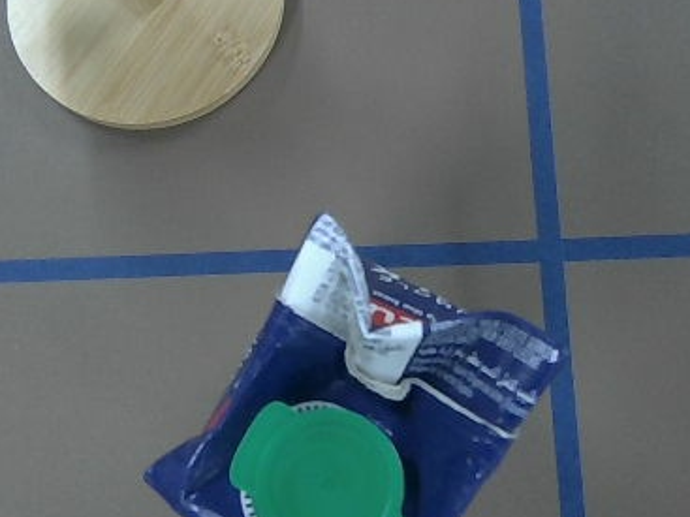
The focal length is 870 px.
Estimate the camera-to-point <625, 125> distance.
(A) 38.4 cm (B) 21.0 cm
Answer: A
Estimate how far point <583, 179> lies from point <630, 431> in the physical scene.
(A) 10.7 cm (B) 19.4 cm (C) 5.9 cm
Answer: A
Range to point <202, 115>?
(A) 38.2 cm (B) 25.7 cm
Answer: A
